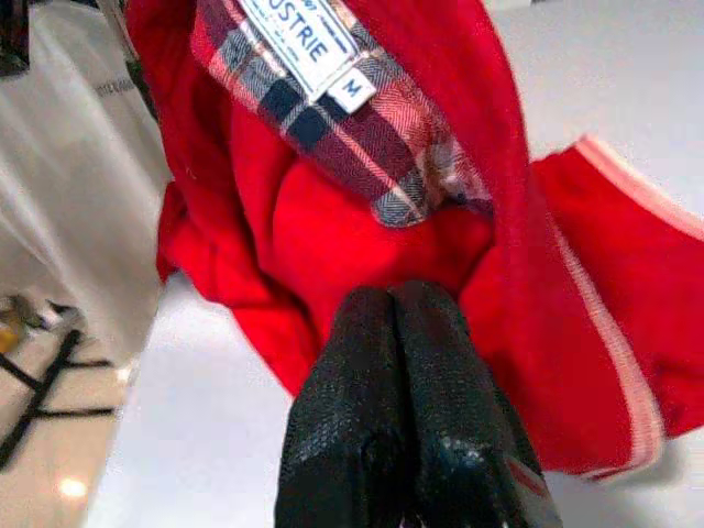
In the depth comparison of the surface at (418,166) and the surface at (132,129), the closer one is the surface at (418,166).
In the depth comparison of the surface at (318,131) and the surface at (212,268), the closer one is the surface at (318,131).
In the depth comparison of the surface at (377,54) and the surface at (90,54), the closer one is the surface at (377,54).
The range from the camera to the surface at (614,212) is 24.8 cm.
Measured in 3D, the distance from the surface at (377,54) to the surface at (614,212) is 20.4 cm.
